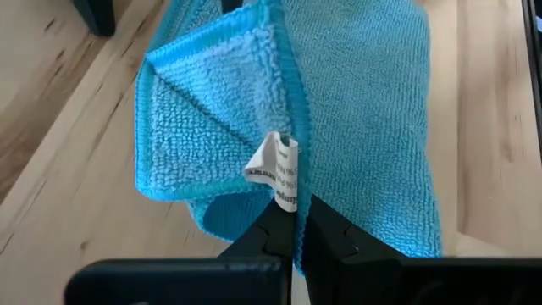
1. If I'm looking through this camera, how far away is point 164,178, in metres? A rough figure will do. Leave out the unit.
0.10
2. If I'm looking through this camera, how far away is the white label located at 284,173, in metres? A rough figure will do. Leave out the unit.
0.09
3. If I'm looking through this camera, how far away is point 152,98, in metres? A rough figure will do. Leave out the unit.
0.11
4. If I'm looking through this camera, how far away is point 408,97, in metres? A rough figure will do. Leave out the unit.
0.17
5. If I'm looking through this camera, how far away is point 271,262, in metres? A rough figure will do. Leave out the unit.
0.03
